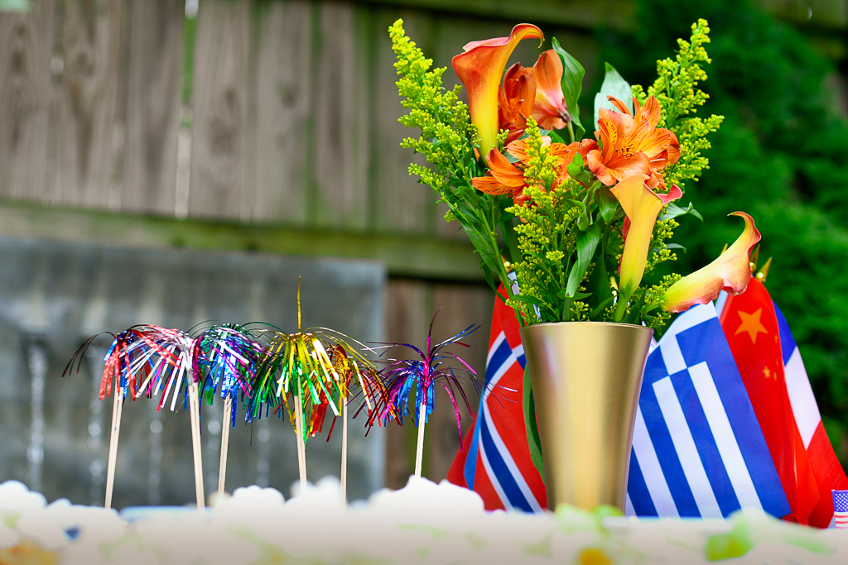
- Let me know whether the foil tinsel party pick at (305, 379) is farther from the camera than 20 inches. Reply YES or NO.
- YES.
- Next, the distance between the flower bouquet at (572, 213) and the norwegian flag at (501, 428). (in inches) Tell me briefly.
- The distance from the flower bouquet at (572, 213) to the norwegian flag at (501, 428) is 9.5 inches.
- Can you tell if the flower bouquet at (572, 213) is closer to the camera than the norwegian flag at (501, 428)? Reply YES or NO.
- YES.
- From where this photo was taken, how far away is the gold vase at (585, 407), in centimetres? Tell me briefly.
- Seen from the camera, the gold vase at (585, 407) lies at a depth of 62.9 centimetres.
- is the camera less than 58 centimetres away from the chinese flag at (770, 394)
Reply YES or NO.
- NO.
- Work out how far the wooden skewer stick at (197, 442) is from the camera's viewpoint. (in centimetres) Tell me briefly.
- The camera is separated from the wooden skewer stick at (197, 442) by 60.9 centimetres.
